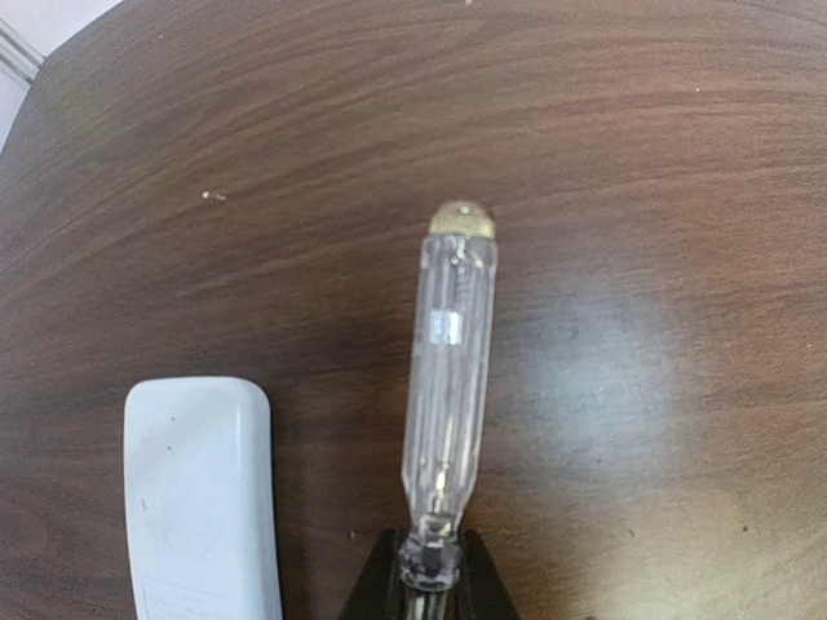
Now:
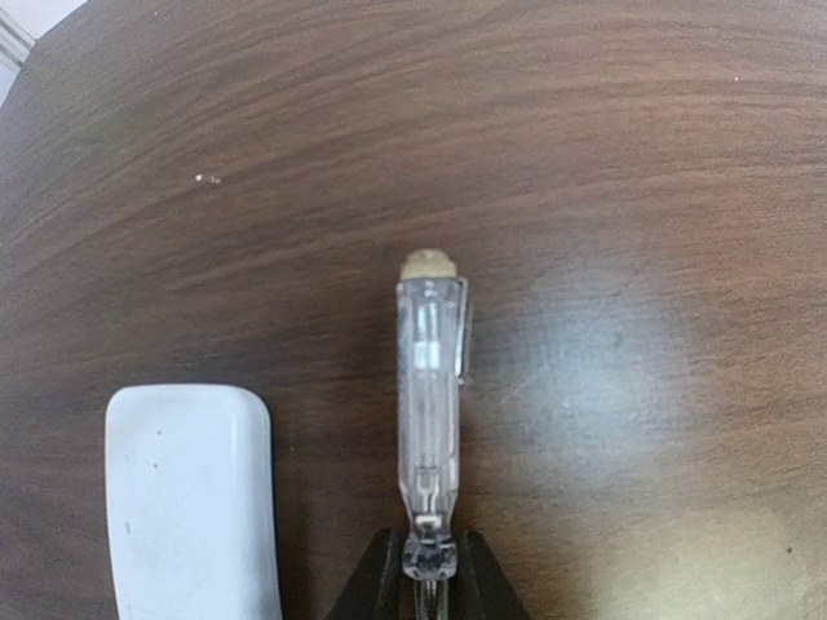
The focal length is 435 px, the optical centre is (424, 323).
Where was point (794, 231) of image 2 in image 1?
[748, 232]
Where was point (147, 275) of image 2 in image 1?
[160, 283]
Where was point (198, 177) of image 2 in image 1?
[205, 194]
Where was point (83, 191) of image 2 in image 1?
[97, 206]
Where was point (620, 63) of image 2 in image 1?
[585, 81]
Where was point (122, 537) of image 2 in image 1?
[137, 514]
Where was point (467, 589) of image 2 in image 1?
on the gripper
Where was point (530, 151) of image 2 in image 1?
[497, 167]
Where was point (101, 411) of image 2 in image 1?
[118, 405]
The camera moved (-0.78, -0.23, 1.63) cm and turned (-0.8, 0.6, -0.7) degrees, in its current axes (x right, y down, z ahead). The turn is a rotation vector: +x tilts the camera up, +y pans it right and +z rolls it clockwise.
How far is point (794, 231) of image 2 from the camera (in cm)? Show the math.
Same point in image 1: (748, 232)
Lens distortion: too large to triangulate
Depth by eye ≈ 9.8 cm
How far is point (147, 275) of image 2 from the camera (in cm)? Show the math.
Same point in image 1: (160, 283)
Lens distortion: too large to triangulate
Depth by eye ≈ 13.1 cm
